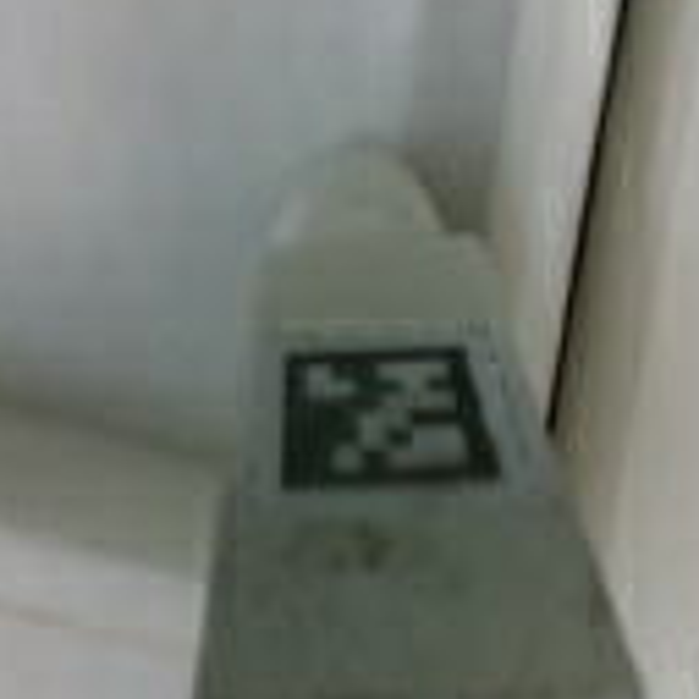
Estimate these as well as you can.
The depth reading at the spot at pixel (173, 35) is 5.3 in.
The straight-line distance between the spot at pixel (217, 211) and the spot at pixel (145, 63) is 0.7 in.
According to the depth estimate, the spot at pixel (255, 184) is 5.5 in from the camera.
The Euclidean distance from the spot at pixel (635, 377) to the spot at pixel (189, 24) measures 2.9 in.
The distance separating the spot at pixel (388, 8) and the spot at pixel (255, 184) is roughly 1.0 in.
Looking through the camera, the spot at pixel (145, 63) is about 5.4 in away.
